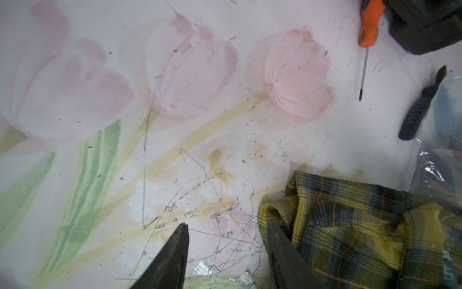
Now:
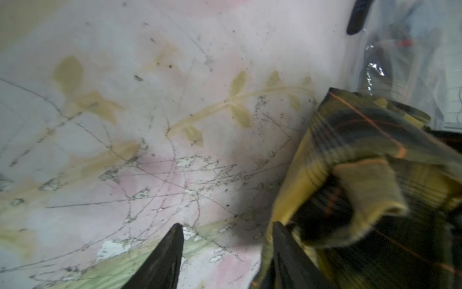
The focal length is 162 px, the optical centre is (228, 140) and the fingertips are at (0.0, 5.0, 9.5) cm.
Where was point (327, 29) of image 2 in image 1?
[378, 135]
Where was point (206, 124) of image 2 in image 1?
[275, 195]
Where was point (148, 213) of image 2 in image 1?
[227, 251]
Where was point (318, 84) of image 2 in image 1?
[369, 177]
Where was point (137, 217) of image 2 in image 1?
[221, 251]
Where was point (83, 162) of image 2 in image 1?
[206, 205]
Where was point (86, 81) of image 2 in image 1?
[220, 161]
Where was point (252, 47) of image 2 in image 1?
[314, 147]
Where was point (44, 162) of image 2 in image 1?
[191, 200]
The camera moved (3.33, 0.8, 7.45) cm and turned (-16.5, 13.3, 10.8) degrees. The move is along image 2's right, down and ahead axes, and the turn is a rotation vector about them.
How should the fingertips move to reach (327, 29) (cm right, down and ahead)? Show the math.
Match in image 1: (378, 135)
Lens distortion: small, but non-square pixels can throw off triangulation
Depth by eye ~ 20.0 cm
Right of the camera ~ 12.3 cm
Down from the camera ~ -12.8 cm
Offset = (right, down, depth) - fingertips = (12.3, -12.8, 20.0) - (0.0, 5.0, 9.5) = (12.3, -17.8, 10.5) cm
Between the fingers? no
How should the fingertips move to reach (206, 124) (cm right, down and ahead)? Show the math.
Match in image 1: (275, 195)
Lens distortion: small
Corrected for the turn = (275, 195) rotated by (16.5, -13.3, -10.8) degrees = (239, 140)
Parallax in x = 239 - 206 = 33 px
Pixels from centre = 239 - 228 = 11 px
Depth = (focal length * move right - pixels from centre * move ahead) / parallax = (162 * 3.33 - 11 * 7.45) / 33 = (539.46 - 81.95) / 33 = 457.51 / 33 = 13.9 cm
Right of the camera = (x - centre x) * depth / focal length = (206 - 228) * 13.9 / 162 = -1.9 cm
Down from the camera = (y - centre y) * depth / focal length = (124 - 140) * 13.9 / 162 = -1.4 cm
Offset = (right, down, depth) - fingertips = (-1.9, -1.4, 13.9) - (0.0, 5.0, 9.5) = (-1.9, -6.4, 4.4) cm
Between the fingers? no
